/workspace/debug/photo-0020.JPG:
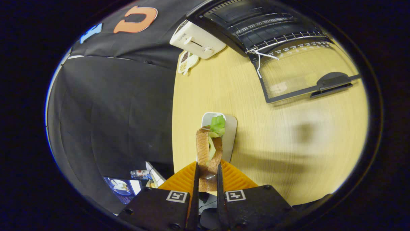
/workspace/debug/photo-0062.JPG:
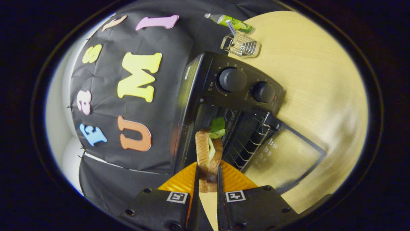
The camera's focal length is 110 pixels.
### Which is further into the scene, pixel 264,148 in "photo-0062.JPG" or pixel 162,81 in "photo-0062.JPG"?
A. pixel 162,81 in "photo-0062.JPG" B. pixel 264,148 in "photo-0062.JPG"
A. pixel 162,81 in "photo-0062.JPG"

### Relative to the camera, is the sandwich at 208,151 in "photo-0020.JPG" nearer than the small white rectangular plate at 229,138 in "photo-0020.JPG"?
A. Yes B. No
A. Yes

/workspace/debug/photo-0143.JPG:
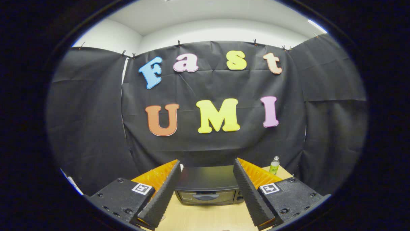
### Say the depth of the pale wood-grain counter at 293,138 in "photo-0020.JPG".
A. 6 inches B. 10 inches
A. 6 inches

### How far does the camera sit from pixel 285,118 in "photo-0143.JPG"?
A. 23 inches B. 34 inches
B. 34 inches

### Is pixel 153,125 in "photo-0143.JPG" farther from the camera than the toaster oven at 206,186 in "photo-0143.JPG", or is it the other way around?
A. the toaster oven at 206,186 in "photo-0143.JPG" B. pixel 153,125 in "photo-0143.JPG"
B. pixel 153,125 in "photo-0143.JPG"

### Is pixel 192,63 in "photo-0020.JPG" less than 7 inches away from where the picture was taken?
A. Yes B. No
B. No

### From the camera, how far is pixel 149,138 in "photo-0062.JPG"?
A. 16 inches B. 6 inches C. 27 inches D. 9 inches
C. 27 inches

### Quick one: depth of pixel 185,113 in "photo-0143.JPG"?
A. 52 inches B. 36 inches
B. 36 inches

